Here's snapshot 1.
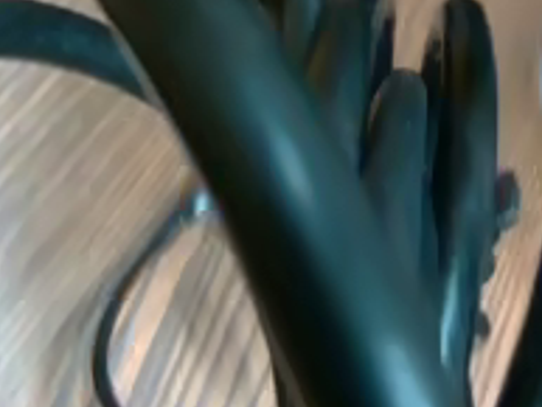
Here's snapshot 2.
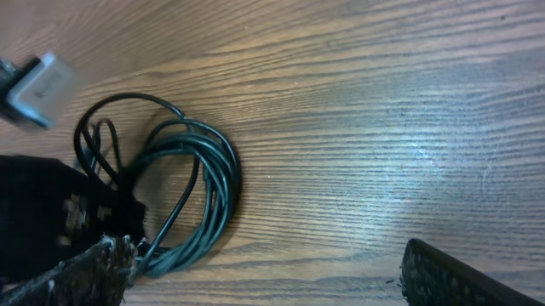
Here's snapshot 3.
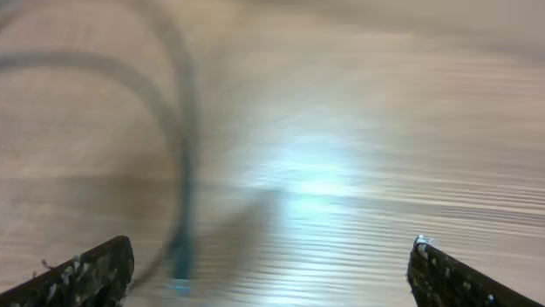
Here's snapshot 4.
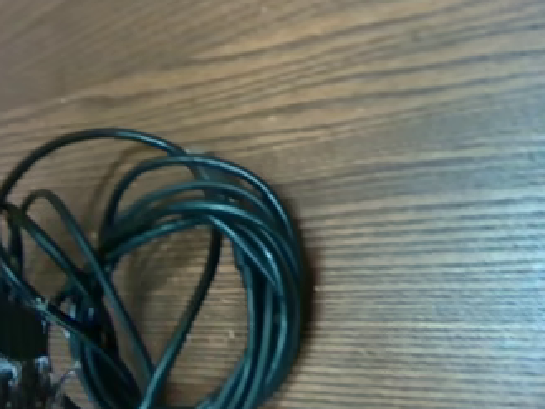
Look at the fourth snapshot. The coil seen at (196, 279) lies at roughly 24.0 cm from the camera.
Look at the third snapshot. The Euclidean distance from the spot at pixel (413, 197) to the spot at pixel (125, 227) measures 23.3 cm.
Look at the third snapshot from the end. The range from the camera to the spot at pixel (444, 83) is 16.2 cm.
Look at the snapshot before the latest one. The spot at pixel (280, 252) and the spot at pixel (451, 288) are 16.1 cm apart.
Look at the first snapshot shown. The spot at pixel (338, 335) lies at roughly 5.4 cm from the camera.
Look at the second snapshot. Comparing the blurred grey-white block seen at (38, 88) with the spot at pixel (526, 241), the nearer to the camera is the spot at pixel (526, 241).
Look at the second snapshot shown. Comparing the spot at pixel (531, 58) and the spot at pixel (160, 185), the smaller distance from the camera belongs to the spot at pixel (531, 58).
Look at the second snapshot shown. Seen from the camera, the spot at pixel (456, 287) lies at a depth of 7.1 cm.
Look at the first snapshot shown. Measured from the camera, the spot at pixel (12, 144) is 32.6 cm away.
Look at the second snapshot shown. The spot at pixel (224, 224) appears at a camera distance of 20.0 cm.
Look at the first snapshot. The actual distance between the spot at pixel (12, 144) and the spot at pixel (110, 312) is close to 6.5 cm.
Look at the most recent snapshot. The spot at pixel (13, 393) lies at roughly 8.7 cm from the camera.
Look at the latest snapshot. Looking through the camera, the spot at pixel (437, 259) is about 18.4 cm away.
